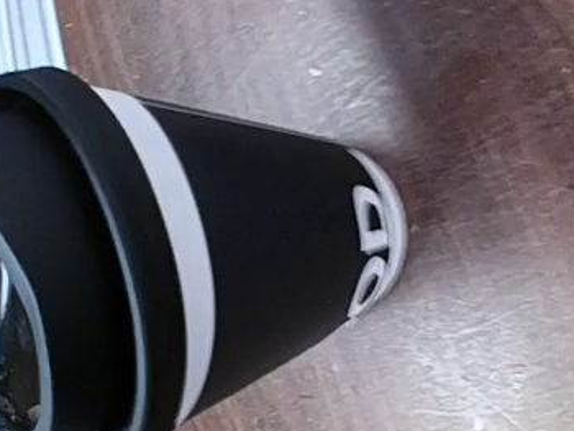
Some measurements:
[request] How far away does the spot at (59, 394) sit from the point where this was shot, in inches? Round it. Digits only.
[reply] 3
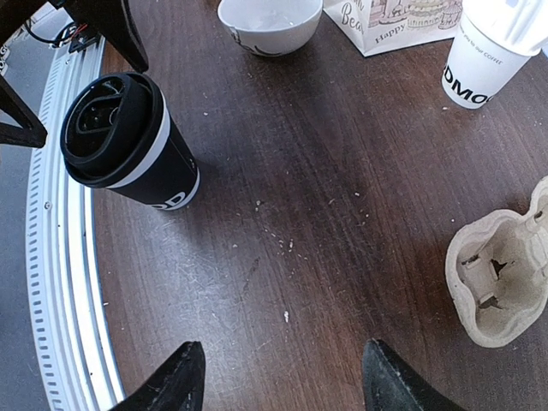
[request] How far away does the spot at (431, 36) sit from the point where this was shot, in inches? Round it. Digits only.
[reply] 12
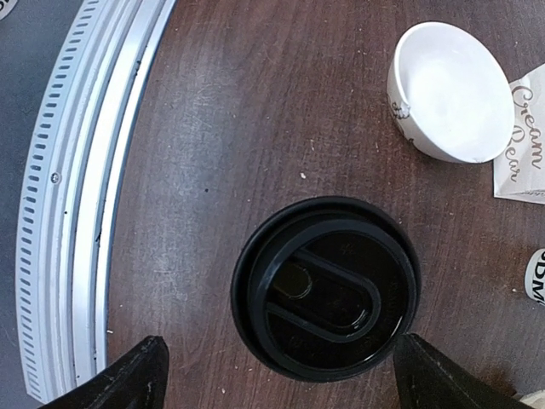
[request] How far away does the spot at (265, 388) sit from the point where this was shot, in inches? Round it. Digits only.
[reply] 9
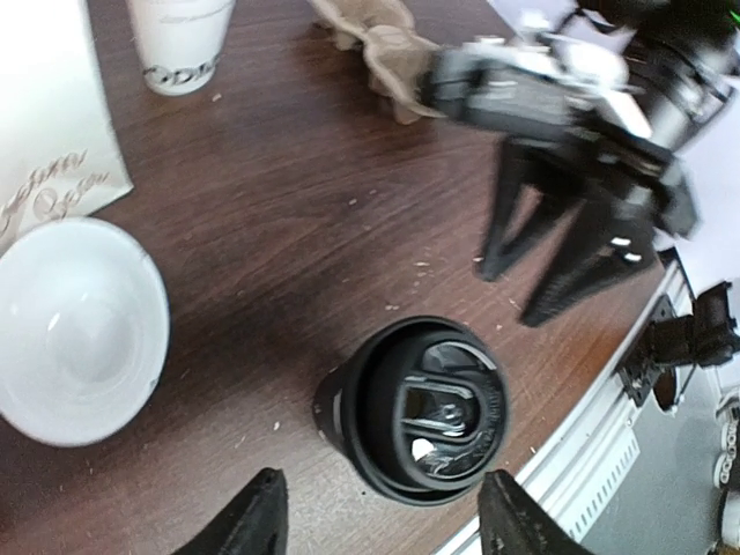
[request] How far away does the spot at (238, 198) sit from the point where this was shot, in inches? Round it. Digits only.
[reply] 11
